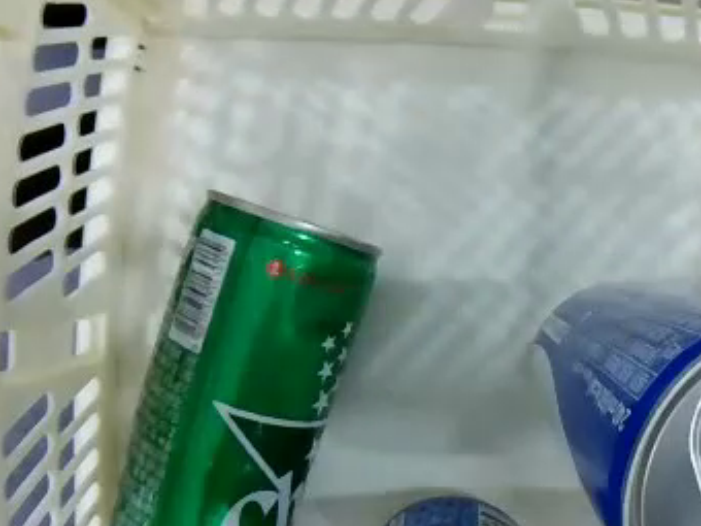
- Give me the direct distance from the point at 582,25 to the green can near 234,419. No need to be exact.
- 139 millimeters
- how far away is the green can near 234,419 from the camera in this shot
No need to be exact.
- 178 millimeters
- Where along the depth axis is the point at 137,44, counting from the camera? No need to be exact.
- 219 millimeters
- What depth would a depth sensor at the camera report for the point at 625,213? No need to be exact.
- 220 millimeters
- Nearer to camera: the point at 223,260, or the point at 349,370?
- the point at 223,260
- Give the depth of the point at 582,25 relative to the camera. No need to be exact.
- 192 millimeters
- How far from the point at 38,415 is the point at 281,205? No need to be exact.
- 97 millimeters
